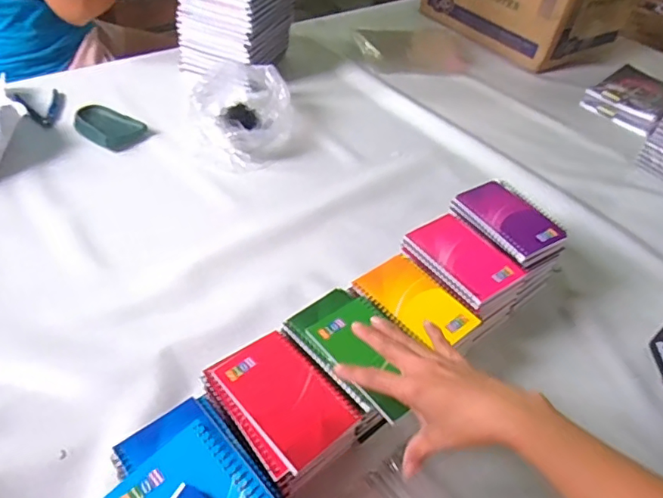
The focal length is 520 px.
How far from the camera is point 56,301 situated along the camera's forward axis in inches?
25.02

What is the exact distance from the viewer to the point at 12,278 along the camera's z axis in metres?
0.650

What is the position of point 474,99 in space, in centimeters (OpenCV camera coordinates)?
(29.1, -30.4, 106.3)

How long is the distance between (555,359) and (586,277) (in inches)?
6.79

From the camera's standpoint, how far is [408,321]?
1.867 ft

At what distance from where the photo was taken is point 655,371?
0.635 m

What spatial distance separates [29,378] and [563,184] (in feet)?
2.729

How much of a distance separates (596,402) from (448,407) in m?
0.291

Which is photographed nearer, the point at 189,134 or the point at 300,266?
the point at 300,266

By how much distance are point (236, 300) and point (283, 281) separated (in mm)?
69

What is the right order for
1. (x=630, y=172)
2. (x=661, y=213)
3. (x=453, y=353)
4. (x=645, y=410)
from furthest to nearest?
(x=630, y=172) → (x=661, y=213) → (x=645, y=410) → (x=453, y=353)

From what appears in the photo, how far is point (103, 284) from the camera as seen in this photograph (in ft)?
2.182

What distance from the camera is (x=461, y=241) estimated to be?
2.125 ft

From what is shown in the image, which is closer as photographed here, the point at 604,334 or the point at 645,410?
the point at 645,410

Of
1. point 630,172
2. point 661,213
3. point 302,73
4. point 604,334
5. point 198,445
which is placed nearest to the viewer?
point 198,445

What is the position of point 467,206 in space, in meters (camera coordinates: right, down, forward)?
(0.178, -0.055, 0.683)

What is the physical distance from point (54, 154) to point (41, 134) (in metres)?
0.061

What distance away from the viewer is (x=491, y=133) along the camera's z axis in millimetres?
969

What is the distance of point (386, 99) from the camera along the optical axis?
3.397 ft

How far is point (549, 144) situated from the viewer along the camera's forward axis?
0.975 meters

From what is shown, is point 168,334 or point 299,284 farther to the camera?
point 299,284

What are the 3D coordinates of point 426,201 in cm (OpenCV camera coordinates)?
(15.3, -7.6, 83.8)

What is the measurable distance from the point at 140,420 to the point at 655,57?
56.71 inches
